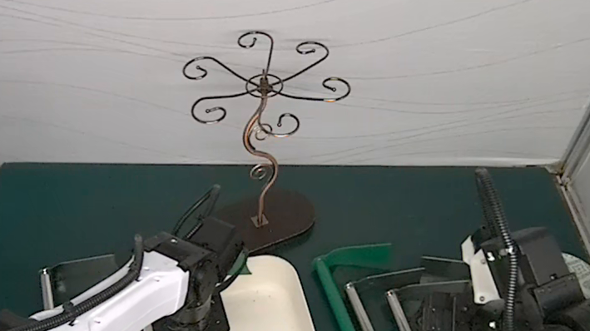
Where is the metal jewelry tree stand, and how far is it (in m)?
(262, 83), 0.909 m
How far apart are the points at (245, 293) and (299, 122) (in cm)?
33.1
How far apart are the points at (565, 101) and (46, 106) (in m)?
0.98
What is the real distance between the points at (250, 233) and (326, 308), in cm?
20.6
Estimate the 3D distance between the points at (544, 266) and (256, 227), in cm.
61.7
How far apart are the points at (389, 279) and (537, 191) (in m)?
0.42
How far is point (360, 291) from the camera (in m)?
1.03
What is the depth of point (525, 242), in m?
0.58
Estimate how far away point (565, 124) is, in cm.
119.7
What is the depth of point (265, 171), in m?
1.04
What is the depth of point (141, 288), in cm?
60.0
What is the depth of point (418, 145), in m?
1.23
